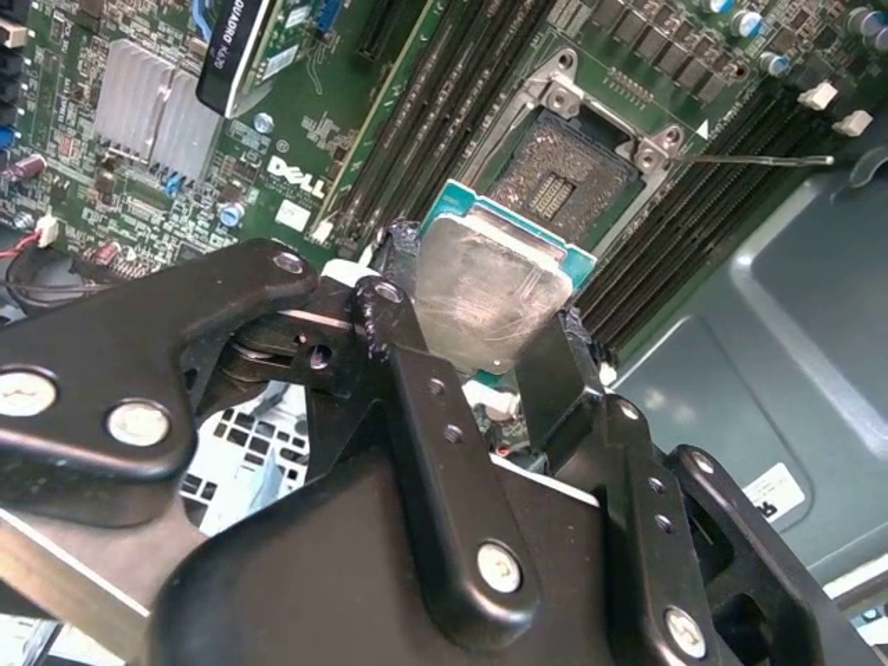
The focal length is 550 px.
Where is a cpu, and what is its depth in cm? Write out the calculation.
Pixel: (486, 278)
Opposite edges: (418, 251), (545, 323)
Size in pixels = sqrt((545 - 418)^2 + (323 - 251)^2) = 146 px
Actual size ≈ 4.0 cm
Depth = focal length * actual size / size in pixels = 550 * 4.0 / 146 = 15.1 cm
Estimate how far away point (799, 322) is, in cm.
21.4
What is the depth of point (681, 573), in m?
0.07
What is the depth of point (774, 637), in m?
0.09
